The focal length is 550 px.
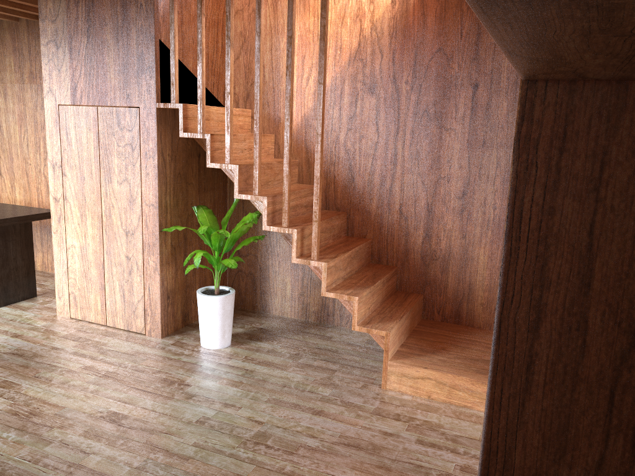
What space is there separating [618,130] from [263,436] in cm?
261

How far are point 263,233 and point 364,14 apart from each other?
1756 millimetres

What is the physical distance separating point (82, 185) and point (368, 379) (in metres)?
2.38

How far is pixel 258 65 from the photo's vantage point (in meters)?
3.21

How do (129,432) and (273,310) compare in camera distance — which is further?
(273,310)

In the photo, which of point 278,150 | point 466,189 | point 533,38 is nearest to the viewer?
point 533,38

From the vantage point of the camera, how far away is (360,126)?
3.85 m

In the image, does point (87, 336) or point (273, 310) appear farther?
point (273, 310)

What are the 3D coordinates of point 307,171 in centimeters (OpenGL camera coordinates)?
(-14, 51, -407)

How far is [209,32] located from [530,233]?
4287 millimetres

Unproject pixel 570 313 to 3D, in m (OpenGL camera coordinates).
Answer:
(0.15, -0.05, -0.34)

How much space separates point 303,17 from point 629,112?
3.89m

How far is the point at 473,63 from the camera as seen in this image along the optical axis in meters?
3.49

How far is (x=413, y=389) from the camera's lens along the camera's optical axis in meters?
3.14

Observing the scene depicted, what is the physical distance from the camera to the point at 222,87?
4230 millimetres

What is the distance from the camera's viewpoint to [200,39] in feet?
10.9

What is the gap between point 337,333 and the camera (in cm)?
406

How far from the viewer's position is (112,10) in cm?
350

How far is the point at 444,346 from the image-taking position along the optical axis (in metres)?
3.42

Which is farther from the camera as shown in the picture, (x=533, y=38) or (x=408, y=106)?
(x=408, y=106)

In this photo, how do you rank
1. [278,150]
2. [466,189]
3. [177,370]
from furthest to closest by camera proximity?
[278,150], [466,189], [177,370]

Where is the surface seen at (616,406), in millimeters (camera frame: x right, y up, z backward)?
(181, -103, -343)

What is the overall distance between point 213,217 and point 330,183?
2.89ft
